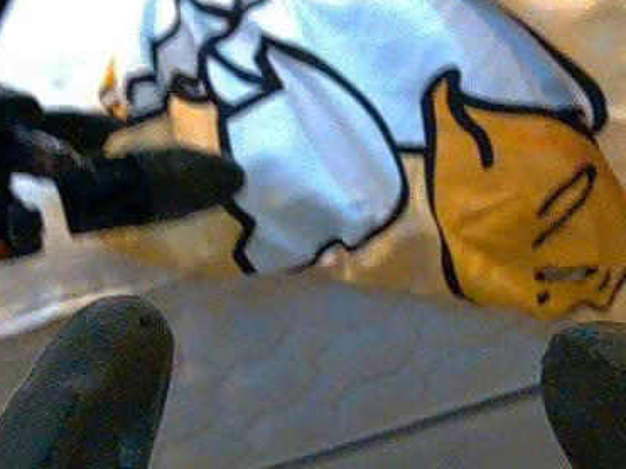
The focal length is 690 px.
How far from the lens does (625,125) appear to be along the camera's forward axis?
296mm

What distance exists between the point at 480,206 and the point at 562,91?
0.199 ft

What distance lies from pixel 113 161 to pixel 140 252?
0.09 meters

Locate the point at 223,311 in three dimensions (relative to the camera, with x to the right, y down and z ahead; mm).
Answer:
(-48, 42, 367)

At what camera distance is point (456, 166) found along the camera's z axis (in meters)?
0.32

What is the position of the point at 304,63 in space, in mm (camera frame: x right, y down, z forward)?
(-4, -74, 306)

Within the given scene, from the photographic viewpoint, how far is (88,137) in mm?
299

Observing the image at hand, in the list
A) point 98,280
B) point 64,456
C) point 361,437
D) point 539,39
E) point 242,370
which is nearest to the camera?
point 64,456

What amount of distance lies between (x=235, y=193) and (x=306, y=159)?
1.43 inches

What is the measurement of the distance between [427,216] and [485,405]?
24.3 cm

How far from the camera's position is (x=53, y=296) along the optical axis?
33.6 centimetres

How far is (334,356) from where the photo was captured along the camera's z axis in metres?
0.42

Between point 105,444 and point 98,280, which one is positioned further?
point 98,280

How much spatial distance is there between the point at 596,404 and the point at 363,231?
23.4 cm

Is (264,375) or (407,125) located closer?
(407,125)

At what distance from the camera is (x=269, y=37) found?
30.7cm

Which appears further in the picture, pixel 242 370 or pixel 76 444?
pixel 242 370

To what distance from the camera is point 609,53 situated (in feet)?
0.93

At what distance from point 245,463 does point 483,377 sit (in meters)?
0.18

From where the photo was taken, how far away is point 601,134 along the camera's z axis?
0.30m

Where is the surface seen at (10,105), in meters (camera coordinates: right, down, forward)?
(-0.107, -0.045, 0.244)

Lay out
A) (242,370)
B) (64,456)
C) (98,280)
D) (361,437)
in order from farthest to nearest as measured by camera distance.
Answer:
(361,437) → (242,370) → (98,280) → (64,456)

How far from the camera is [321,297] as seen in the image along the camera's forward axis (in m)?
0.37
